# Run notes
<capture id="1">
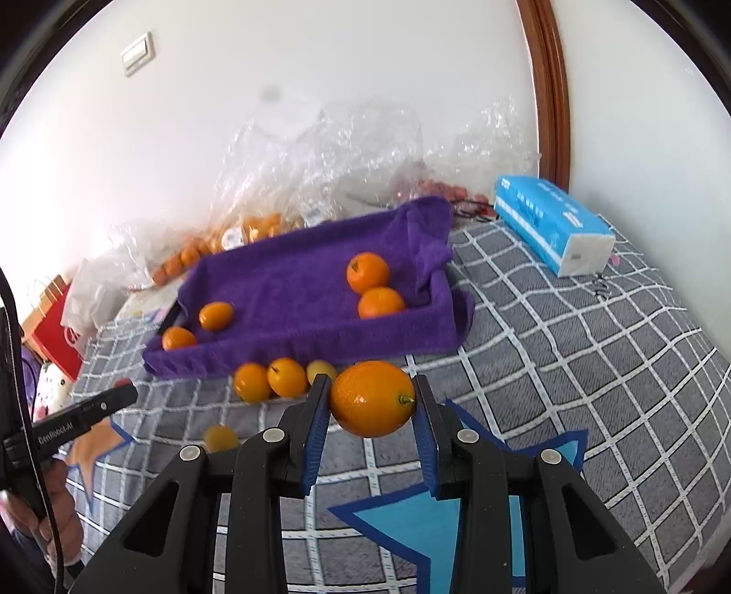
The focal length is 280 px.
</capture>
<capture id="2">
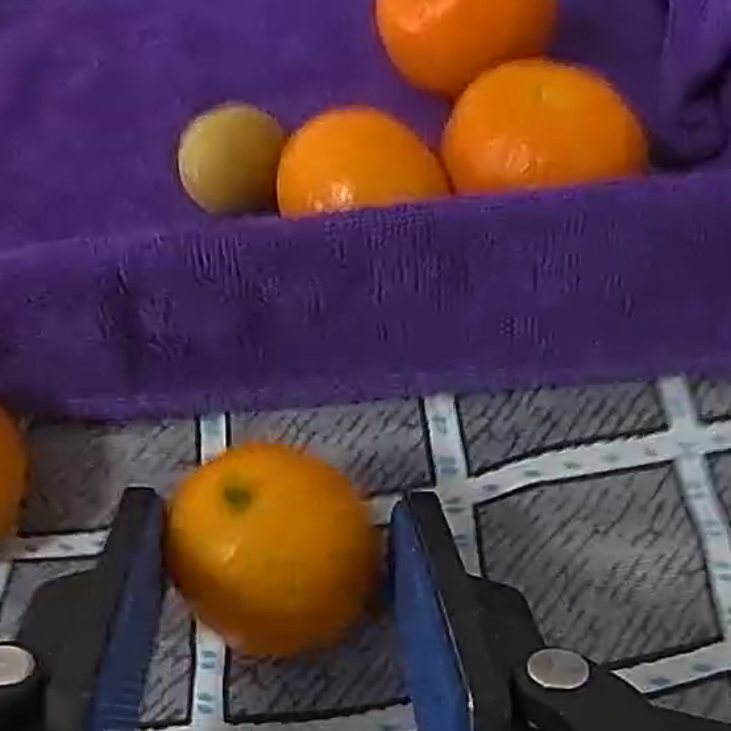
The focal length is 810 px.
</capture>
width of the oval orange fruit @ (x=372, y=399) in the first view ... 0.032 m
